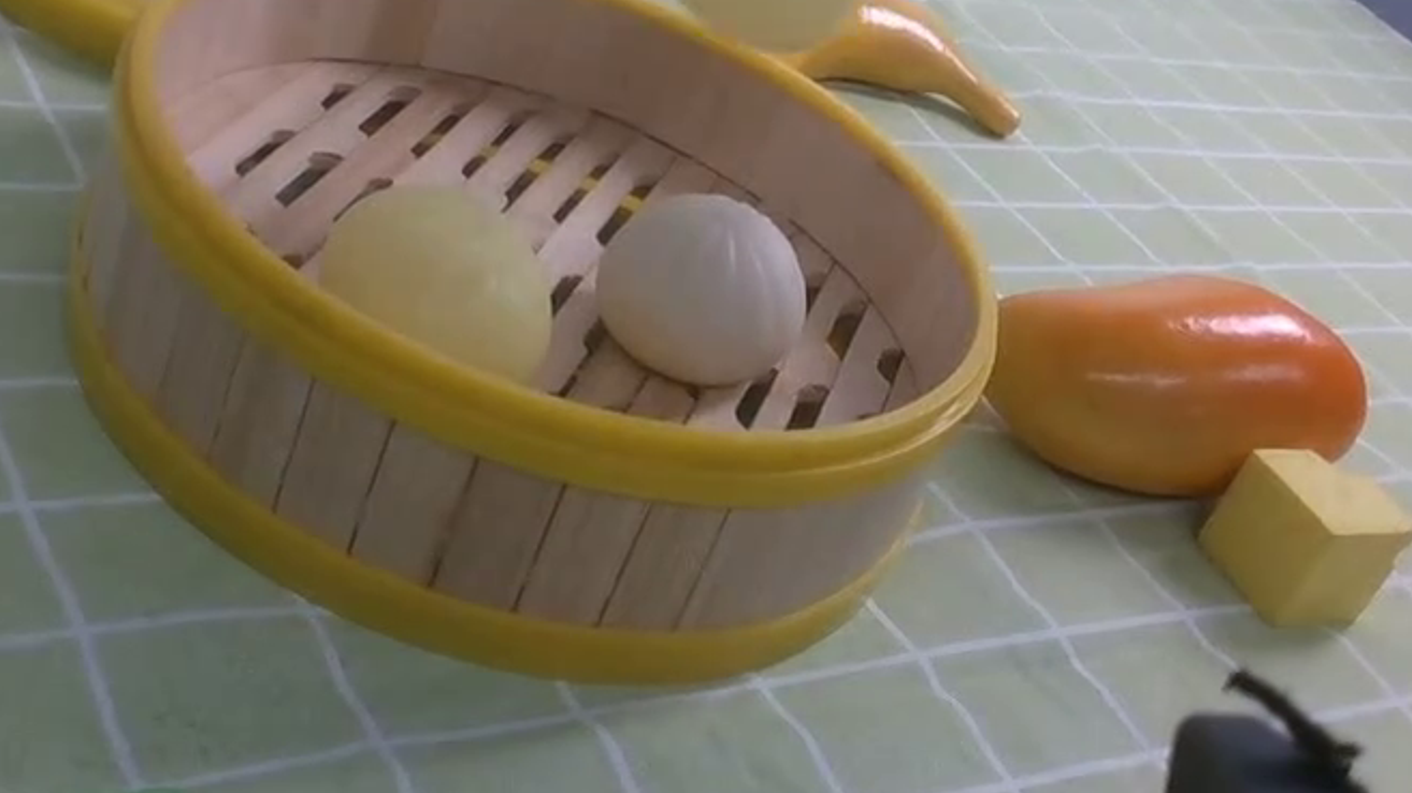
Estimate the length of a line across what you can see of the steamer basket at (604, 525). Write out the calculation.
Physical span: about 19.7 cm
Opposite edges: (116, 117), (914, 516)
Apparent span = sqrt((914 - 116)^2 + (516 - 117)^2) = 892 px
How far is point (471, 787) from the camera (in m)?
0.380
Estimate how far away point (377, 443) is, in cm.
38.3
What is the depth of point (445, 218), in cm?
42.7
